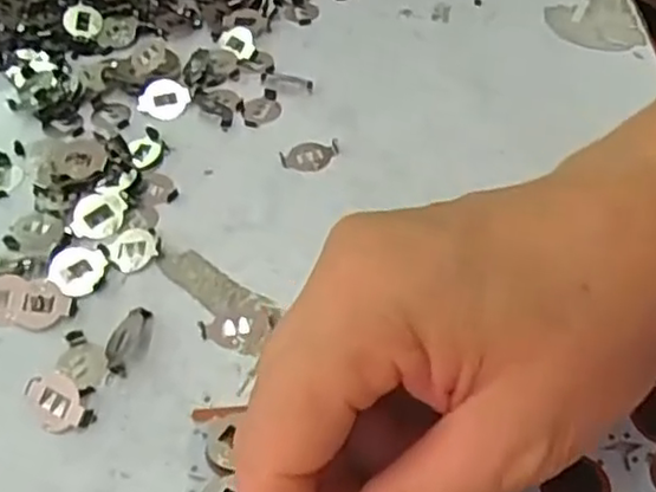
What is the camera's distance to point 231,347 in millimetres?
244

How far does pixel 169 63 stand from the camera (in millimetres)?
340

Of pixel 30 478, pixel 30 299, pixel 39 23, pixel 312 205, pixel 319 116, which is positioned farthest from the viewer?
pixel 39 23

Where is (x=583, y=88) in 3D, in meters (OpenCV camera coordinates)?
(0.110, -0.068, 0.328)

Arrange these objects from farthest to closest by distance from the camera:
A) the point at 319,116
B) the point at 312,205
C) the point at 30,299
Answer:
the point at 319,116 → the point at 312,205 → the point at 30,299

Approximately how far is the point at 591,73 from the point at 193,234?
0.187 m

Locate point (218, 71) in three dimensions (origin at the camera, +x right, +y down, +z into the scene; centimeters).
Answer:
(-4.8, -7.6, 33.7)

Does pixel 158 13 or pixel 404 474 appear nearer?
pixel 404 474

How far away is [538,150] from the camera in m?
0.295

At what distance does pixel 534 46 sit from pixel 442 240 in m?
0.212

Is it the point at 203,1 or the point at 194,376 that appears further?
the point at 203,1

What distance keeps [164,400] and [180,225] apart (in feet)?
0.234

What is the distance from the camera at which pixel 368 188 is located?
0.291 meters

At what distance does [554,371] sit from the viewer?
15.4cm

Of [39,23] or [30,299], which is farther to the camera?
[39,23]

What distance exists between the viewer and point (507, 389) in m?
0.156

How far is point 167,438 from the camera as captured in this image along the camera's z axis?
0.734 feet

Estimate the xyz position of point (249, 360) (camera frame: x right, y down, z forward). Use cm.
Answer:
(-2.4, 3.5, 24.0)

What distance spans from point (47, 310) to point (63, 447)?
0.049 meters

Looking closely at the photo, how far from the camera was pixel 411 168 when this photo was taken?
0.969 feet

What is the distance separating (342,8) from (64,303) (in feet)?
0.652

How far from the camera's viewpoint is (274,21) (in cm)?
36.1

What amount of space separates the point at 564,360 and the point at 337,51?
0.744 feet
